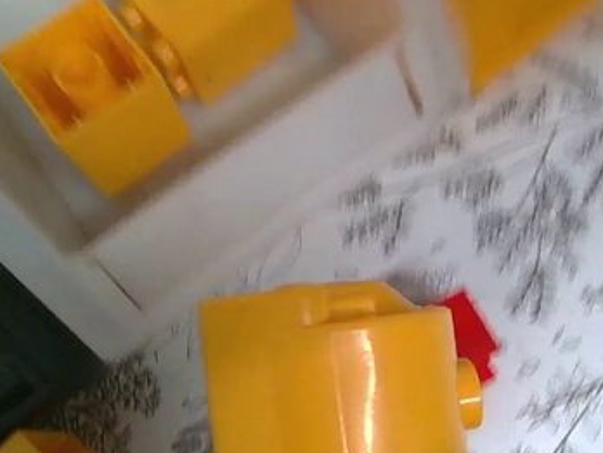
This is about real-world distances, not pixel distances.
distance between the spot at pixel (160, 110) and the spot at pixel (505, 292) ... 4.4in
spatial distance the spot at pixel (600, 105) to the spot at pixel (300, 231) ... 4.2in
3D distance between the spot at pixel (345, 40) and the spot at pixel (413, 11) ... 1.9in
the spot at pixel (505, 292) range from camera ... 7.8in
